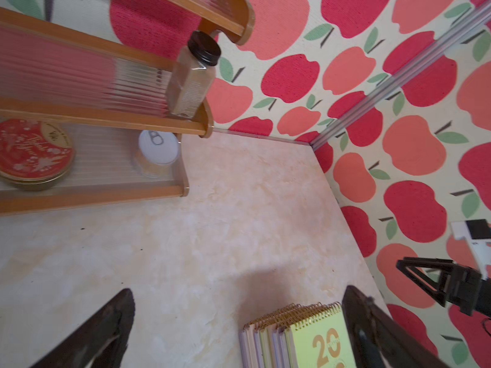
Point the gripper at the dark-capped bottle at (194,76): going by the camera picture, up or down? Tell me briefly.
Up, in its own frame.

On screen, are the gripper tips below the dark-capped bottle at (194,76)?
Yes.

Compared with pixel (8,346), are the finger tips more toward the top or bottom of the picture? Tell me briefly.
The finger tips are closer to the top edge than pixel (8,346).

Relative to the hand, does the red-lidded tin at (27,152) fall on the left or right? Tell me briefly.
Left, that's it.

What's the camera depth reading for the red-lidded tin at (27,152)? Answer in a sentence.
The depth is 287 mm.

